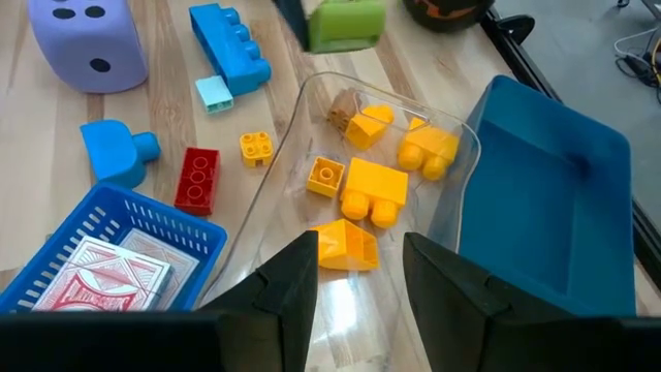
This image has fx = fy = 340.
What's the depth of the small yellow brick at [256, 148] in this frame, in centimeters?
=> 35.7
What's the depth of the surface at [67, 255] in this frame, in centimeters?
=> 25.3
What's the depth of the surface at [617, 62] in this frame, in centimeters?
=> 250.6
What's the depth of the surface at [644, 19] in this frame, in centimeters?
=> 285.0
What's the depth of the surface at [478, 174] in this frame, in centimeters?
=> 43.2
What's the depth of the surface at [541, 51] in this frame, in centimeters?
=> 237.7
